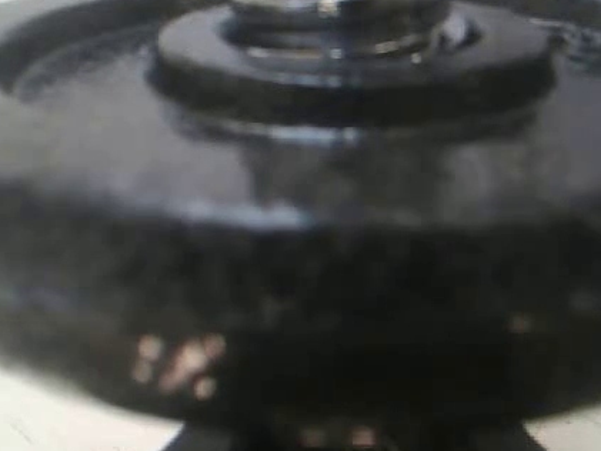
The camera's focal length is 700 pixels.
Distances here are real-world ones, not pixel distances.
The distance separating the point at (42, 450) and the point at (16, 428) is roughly 0.009 meters.
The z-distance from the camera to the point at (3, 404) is 0.204 meters.
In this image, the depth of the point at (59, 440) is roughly 0.202 meters.
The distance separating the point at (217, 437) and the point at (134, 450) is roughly 0.119 meters.
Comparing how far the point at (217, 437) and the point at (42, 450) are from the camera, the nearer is the point at (217, 437).
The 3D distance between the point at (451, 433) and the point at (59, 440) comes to 0.146 meters.
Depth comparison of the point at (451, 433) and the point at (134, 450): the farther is the point at (134, 450).
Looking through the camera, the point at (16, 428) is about 0.204 meters away.
